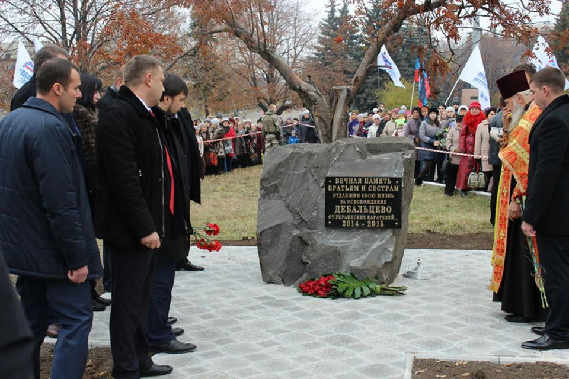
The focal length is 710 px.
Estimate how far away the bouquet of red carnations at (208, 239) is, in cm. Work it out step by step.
Opposite edges: (191, 233), (219, 233)
Actual size ≈ 26.2 cm
Apparent size = 219 - 191 = 28 px
Distance = focal length × actual size / apparent size = 710 × 26.2 / 28 = 664.4 cm
